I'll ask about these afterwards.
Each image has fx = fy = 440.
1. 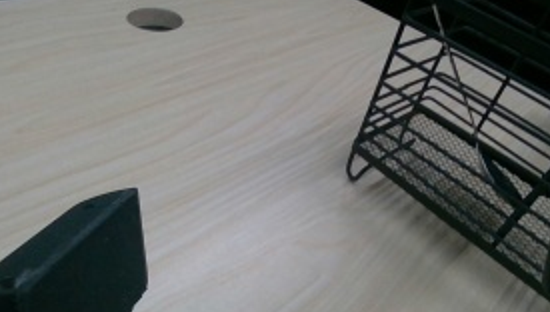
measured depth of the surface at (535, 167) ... 33 centimetres.
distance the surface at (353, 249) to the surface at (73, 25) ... 31 centimetres.
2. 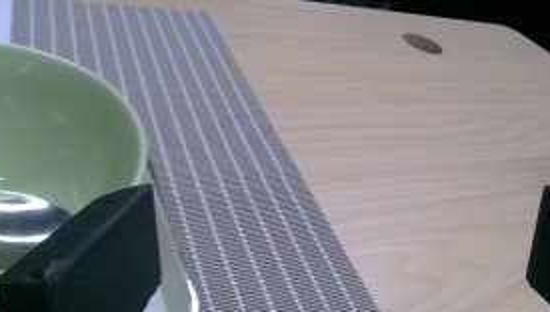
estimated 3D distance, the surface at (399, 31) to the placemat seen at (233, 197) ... 36 centimetres.
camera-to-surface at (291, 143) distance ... 29 centimetres.
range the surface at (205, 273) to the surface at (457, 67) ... 39 centimetres.
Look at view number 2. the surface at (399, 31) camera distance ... 51 centimetres.
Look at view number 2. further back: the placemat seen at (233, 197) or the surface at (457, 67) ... The surface at (457, 67).
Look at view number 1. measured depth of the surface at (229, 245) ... 23 centimetres.
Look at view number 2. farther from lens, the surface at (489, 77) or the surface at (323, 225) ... The surface at (489, 77).
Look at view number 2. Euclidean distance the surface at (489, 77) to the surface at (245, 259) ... 39 centimetres.
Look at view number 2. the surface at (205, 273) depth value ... 20 centimetres.
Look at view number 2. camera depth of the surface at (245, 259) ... 21 centimetres.
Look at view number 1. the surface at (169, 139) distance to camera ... 29 centimetres.
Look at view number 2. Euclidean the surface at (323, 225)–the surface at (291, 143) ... 7 centimetres.
